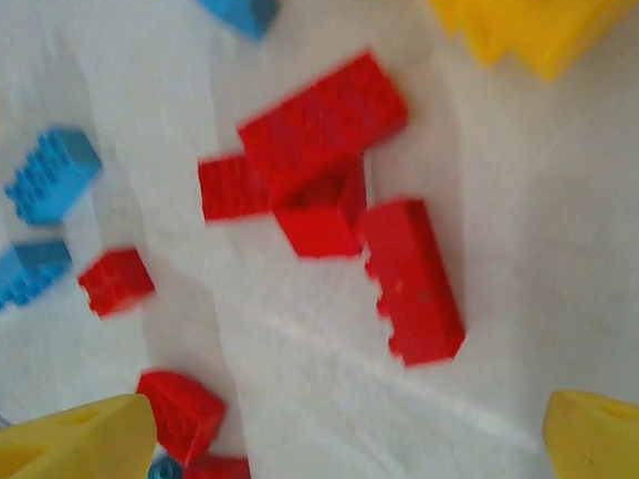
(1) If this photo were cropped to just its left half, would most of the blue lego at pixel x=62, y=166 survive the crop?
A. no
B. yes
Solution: B.
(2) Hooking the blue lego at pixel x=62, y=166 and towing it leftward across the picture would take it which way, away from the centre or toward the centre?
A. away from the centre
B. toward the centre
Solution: A.
